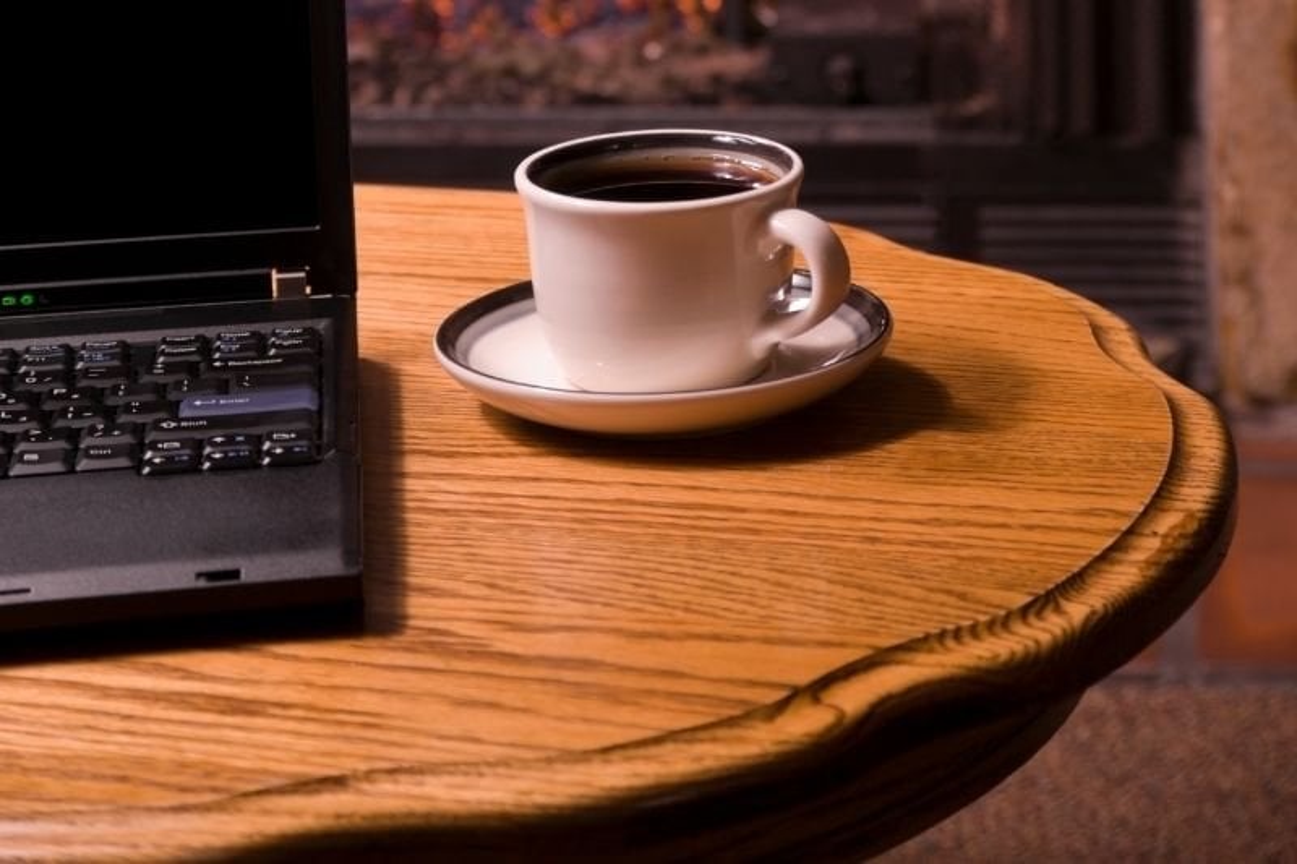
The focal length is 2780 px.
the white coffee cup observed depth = 875mm
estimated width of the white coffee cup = 102mm
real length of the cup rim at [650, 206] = 93mm
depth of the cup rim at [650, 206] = 866mm
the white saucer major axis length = 144mm
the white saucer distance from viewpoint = 885mm
